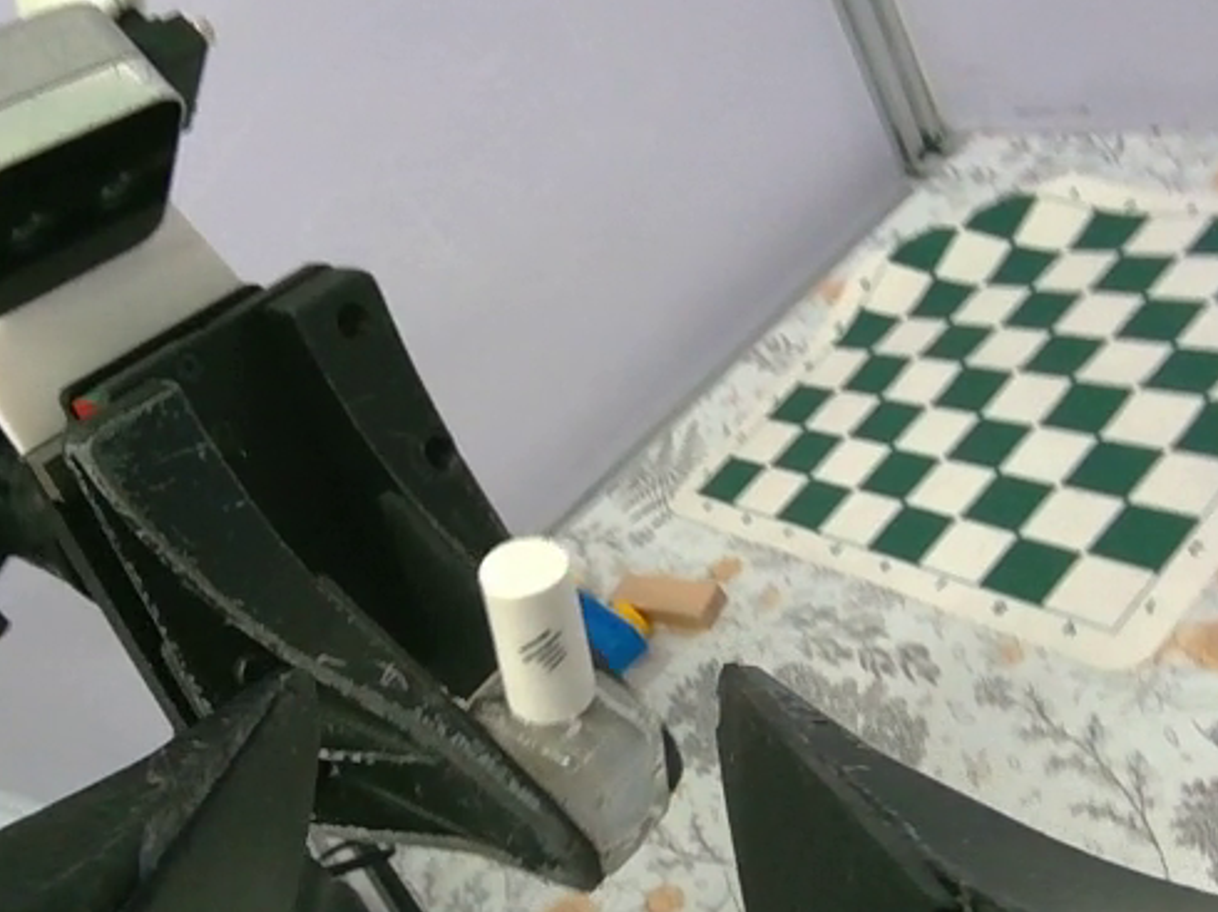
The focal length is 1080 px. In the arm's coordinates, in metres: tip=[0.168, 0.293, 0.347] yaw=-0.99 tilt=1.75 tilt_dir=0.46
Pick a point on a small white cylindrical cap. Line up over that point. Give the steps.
Small white cylindrical cap: at (528, 572)
Spot straight below the gripper: below the image
Gap right in the image ≈ -0.001 m
Gap up in the image ≈ 0.032 m
Image right, in the arm's axes = (cos(yaw), sin(yaw)) = (cos(-0.99), sin(-0.99)) = (0.549, -0.836)
Image up, in the arm's axes = (-sin(yaw), cos(yaw)) = (0.836, 0.549)
Move = gap right · image right + gap up · image up = -0.001 · (0.549, -0.836) + 0.032 · (0.836, 0.549) = (0.026, 0.018) m
New position = tip + move = (0.168, 0.293) + (0.026, 0.018) = (0.194, 0.311) m
Length of the move = √(0.026² + 0.018²) = 0.032 m
Lined up already (within 0.02 m)? 0.032 ≥ 0.02, so no
